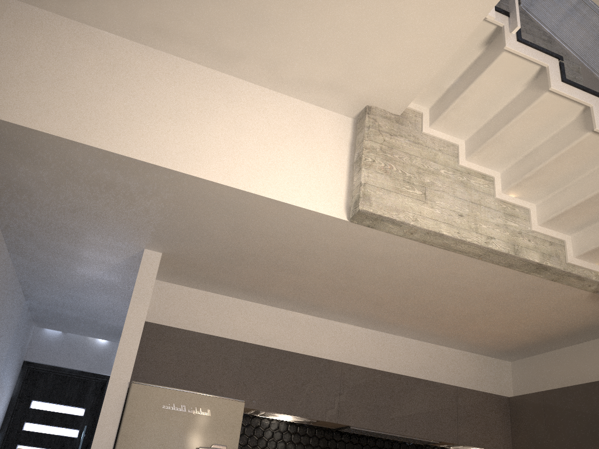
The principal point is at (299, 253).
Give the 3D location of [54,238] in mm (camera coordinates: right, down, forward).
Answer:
(-1924, -116, 4071)

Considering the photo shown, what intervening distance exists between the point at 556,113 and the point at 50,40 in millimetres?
3021

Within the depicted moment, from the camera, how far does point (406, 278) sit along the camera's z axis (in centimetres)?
401

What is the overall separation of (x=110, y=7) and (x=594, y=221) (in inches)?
132

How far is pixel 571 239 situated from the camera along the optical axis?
12.1 ft

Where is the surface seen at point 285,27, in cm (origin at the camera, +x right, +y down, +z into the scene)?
(-8, -131, 301)

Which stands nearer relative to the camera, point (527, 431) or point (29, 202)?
point (29, 202)

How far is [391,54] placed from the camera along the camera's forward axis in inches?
122

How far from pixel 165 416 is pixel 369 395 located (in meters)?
1.84

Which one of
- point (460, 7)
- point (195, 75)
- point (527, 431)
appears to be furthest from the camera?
point (527, 431)

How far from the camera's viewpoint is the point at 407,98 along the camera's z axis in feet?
11.2

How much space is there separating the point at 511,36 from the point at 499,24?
0.10m

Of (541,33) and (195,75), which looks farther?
(541,33)

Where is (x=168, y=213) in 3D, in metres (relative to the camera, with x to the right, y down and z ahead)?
(-0.88, -0.27, 3.48)

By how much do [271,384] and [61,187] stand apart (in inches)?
87.2

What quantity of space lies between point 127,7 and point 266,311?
2.83m

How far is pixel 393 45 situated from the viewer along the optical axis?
9.97 feet

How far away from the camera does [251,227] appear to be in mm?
3536

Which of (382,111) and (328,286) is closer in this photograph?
(382,111)

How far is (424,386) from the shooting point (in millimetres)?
4809

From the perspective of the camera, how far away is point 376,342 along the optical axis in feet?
17.1

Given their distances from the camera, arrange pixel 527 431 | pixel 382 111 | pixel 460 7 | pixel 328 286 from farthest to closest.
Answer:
1. pixel 527 431
2. pixel 328 286
3. pixel 382 111
4. pixel 460 7

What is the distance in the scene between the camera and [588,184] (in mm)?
3277
